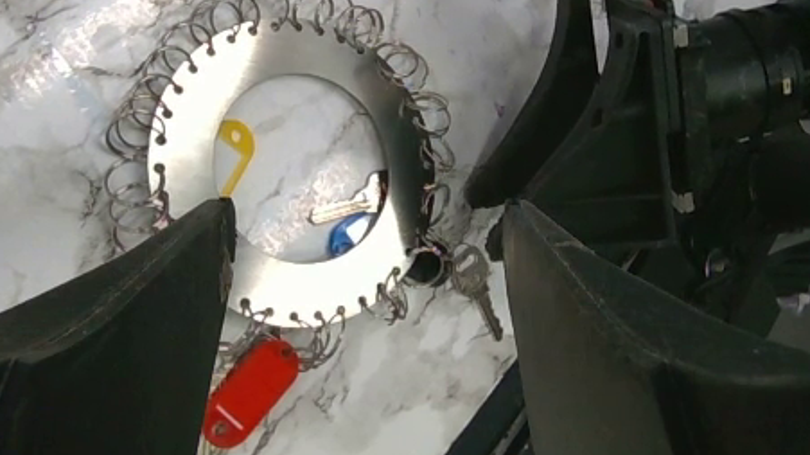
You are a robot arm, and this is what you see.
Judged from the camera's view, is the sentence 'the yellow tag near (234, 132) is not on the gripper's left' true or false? False
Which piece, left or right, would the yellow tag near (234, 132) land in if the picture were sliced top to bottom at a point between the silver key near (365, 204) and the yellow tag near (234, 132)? Left
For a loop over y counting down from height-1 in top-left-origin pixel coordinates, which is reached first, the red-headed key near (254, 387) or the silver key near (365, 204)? The red-headed key
